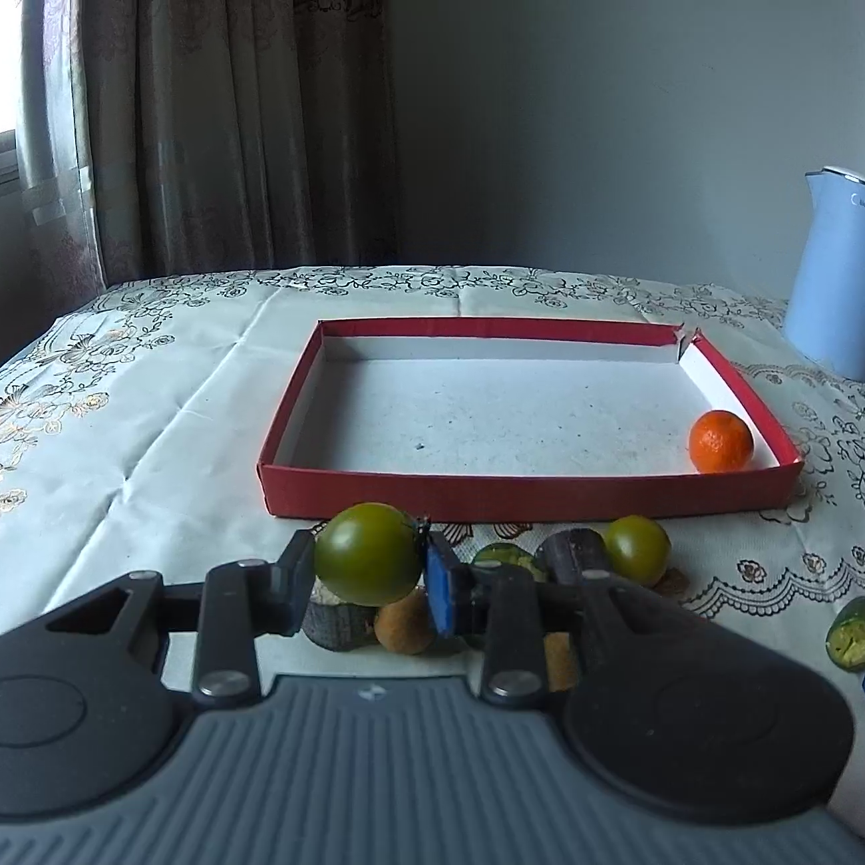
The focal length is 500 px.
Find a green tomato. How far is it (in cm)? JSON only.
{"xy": [369, 563], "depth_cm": 13.4}
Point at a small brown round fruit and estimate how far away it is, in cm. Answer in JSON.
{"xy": [404, 629], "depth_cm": 17.3}
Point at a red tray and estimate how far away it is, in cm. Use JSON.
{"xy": [519, 495], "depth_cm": 22.3}
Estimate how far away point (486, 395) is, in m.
0.339
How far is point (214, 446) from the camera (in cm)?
30.2
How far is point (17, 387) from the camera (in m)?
0.395
